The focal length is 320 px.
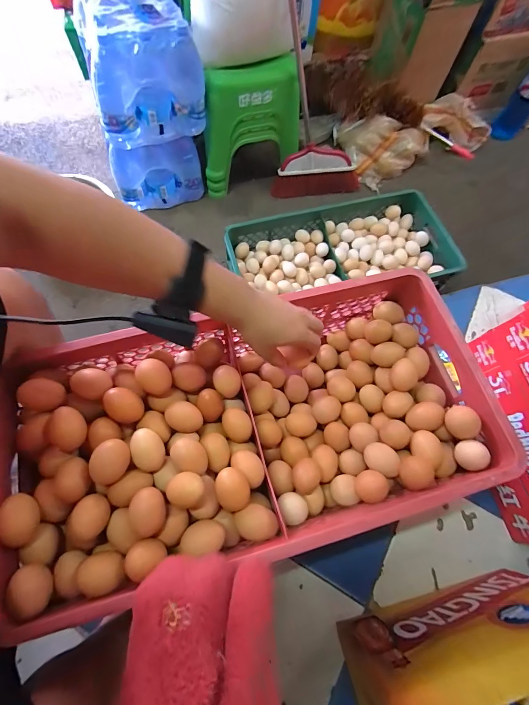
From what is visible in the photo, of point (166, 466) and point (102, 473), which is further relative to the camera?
point (166, 466)

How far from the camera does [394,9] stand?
102.2 centimetres

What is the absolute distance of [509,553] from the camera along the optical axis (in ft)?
2.215

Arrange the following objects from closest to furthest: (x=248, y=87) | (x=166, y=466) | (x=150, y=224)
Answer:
1. (x=150, y=224)
2. (x=166, y=466)
3. (x=248, y=87)

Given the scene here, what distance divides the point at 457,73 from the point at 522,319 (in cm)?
109.8

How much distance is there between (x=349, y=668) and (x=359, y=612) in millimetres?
96

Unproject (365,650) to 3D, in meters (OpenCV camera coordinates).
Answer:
(0.158, 0.472, 0.506)

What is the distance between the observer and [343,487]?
18.64 inches

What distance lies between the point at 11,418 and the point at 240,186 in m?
1.064

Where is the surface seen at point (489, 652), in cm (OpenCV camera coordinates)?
(29.4, 39.5, 42.5)

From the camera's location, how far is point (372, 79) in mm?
1134

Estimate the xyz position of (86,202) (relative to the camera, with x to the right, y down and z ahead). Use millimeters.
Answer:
(-137, -114, 246)

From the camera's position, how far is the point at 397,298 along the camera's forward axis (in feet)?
1.808

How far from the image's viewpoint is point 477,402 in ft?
1.514

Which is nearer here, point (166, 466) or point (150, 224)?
point (150, 224)

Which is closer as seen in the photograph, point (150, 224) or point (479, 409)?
point (150, 224)

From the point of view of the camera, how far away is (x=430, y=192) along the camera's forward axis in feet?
4.282

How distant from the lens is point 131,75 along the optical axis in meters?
0.771

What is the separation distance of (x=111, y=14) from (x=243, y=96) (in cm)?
33.8

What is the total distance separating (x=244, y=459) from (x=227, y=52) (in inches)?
43.77

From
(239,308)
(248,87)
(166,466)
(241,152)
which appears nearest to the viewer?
(239,308)

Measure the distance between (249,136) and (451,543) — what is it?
1196 mm

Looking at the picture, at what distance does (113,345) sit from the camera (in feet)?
1.443
